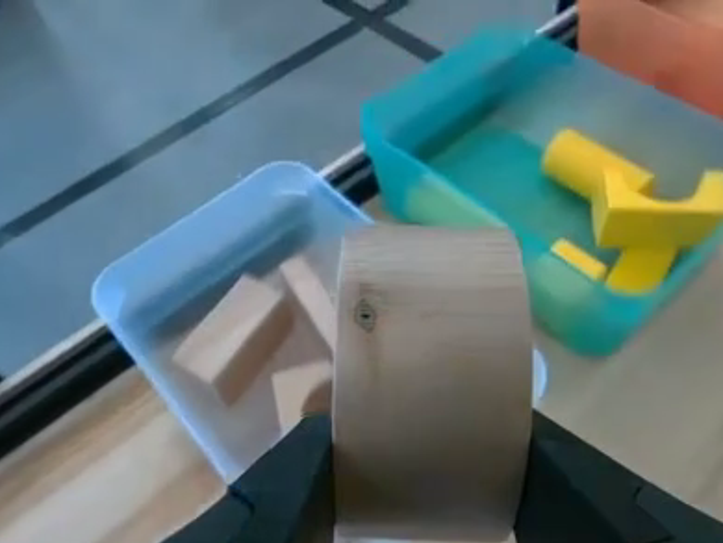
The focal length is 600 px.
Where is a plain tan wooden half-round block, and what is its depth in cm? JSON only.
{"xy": [431, 410], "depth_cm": 9.1}
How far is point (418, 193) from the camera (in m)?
0.322
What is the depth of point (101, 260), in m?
1.478
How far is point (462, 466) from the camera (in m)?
0.092
